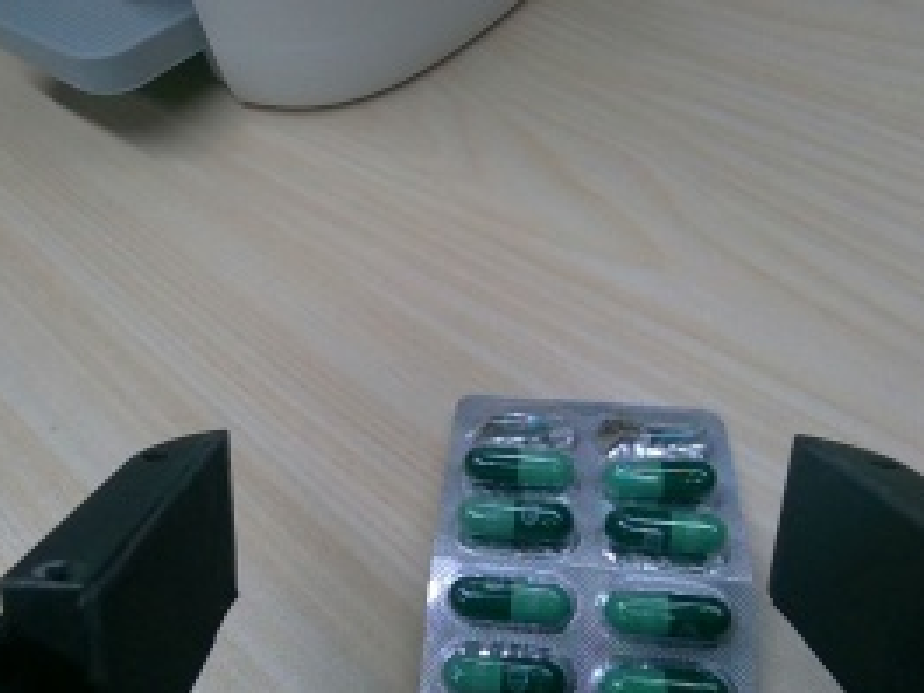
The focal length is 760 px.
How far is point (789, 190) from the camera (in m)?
0.193
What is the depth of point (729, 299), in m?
0.176
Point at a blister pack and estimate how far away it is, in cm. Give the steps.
Pixel: (593, 610)
Opposite edges: (426, 601), (755, 621)
Apparent span = sqrt((755 - 426)^2 + (621 - 601)^2) = 330 px
Actual span: about 5.6 cm
Depth = focal length * actual span / apparent span = 760 * 5.6 / 330 = 12.9 cm
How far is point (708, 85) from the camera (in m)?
0.217
